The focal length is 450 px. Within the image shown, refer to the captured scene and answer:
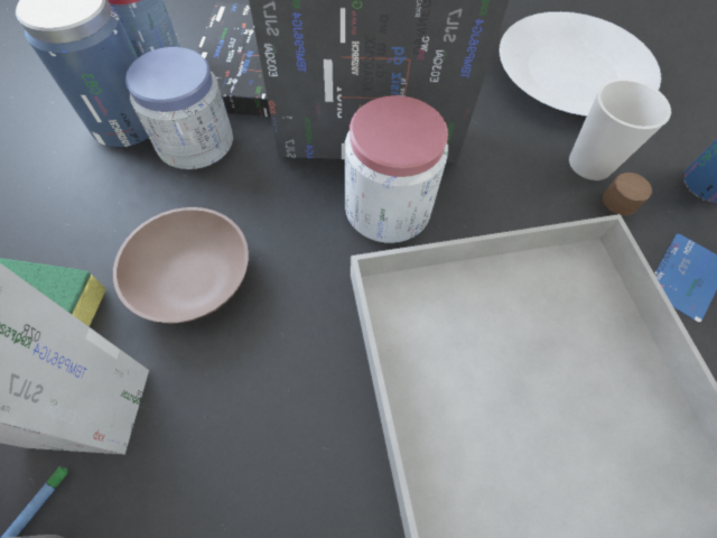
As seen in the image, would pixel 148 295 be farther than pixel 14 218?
No

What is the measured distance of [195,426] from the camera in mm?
363

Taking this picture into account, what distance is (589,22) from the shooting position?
60.7cm

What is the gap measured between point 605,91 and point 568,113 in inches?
3.76

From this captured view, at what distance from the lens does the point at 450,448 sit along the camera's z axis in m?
0.357

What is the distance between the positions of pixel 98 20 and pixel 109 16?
0.055 feet

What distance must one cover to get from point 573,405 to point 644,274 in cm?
13.8

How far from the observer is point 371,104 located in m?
0.383

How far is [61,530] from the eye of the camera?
32.6cm

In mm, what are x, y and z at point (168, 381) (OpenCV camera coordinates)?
(-162, 96, 380)

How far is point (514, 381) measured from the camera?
384 mm

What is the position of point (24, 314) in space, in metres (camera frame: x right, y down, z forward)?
(-0.176, 0.024, 0.235)

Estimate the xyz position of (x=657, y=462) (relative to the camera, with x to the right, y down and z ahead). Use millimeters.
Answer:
(238, 154, 356)

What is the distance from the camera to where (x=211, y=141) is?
0.465 meters

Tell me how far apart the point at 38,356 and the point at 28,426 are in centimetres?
3.7

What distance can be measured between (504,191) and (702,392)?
0.833 ft

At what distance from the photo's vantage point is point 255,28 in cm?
36.8

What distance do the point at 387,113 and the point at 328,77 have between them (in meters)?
0.073

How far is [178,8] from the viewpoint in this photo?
62.8cm

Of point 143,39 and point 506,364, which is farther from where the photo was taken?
point 143,39

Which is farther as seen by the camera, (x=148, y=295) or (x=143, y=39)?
(x=143, y=39)
